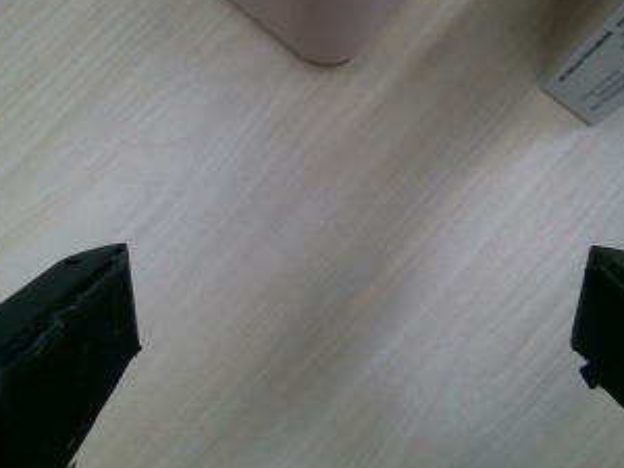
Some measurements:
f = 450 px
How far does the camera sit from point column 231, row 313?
Close to 195 mm.
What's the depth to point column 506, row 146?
The camera is 200 mm from point column 506, row 146.
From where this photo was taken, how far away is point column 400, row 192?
It's roughly 199 mm from the lens.
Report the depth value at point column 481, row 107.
The camera is 203 mm from point column 481, row 107.
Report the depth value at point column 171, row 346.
I'd say 195 mm.
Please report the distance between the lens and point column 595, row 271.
That's 84 mm.
